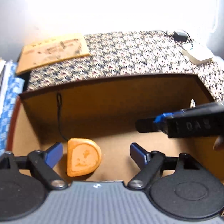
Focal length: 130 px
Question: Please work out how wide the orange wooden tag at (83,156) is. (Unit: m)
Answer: Around 0.057 m.

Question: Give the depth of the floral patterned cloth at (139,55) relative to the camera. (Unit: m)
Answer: Around 0.395 m.

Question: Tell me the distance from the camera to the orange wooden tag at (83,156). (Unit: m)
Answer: Around 0.206 m.

